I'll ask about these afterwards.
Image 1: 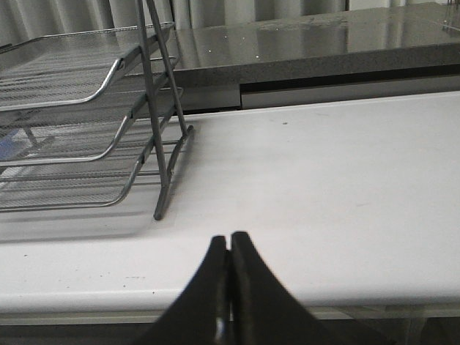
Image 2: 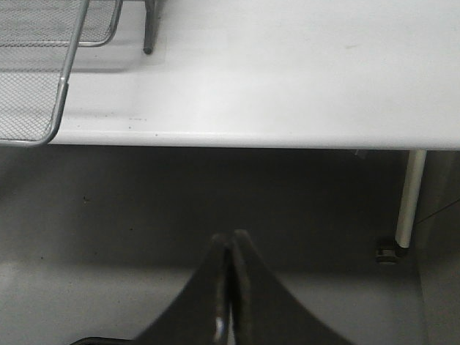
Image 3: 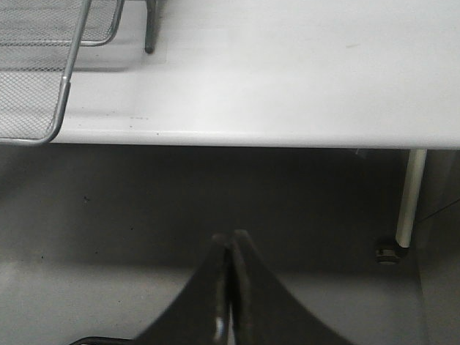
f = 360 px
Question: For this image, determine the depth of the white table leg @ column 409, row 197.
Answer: About 0.872 m.

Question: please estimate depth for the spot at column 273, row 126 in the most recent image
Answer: About 0.402 m.

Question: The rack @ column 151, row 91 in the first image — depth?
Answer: About 0.459 m.

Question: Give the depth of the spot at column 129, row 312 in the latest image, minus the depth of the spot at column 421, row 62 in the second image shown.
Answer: 0.619 m.

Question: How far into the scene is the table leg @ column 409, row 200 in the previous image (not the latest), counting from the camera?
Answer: About 0.875 m.

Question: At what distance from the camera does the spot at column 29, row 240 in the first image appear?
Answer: About 0.441 m.

